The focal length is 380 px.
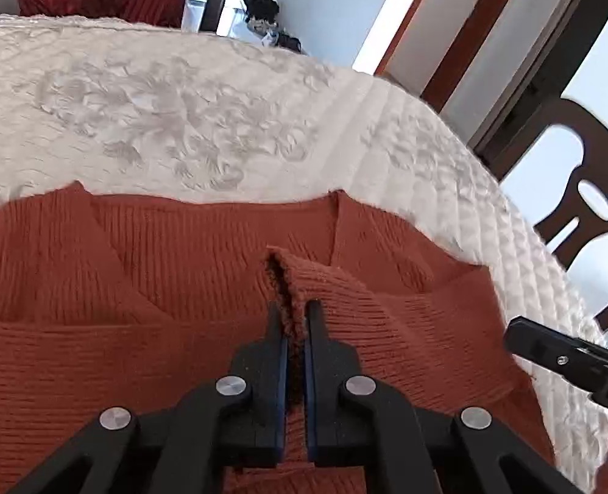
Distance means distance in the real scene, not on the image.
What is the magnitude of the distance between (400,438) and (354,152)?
0.298m

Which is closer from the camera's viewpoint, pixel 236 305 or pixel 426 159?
pixel 236 305

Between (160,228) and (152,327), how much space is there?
0.061 meters

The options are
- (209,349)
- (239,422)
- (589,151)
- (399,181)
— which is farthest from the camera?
(589,151)

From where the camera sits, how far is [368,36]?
1.908 m

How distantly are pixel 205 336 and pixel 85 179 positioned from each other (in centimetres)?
12.0

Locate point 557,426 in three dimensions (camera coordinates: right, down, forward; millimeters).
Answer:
(189, 138, 210)

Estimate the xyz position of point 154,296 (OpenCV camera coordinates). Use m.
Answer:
(-0.068, 0.023, 0.160)

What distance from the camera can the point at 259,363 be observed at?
9.5 centimetres

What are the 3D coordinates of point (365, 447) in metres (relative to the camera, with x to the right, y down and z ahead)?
(0.013, 0.041, 0.069)

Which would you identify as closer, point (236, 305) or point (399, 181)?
point (236, 305)

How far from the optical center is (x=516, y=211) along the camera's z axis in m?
0.413

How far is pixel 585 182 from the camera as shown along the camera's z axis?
1.595 feet

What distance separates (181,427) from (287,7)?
3.152m

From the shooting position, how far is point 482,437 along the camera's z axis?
0.064 meters

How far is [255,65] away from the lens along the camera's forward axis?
377 millimetres

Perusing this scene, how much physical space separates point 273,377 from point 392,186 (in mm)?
262

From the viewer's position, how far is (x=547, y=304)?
1.033 ft

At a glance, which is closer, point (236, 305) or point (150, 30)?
point (236, 305)

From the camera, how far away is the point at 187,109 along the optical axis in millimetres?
274

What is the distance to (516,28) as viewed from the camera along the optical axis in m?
2.025

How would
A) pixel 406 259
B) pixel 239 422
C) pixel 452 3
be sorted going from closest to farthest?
1. pixel 239 422
2. pixel 406 259
3. pixel 452 3

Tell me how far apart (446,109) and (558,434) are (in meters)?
2.872
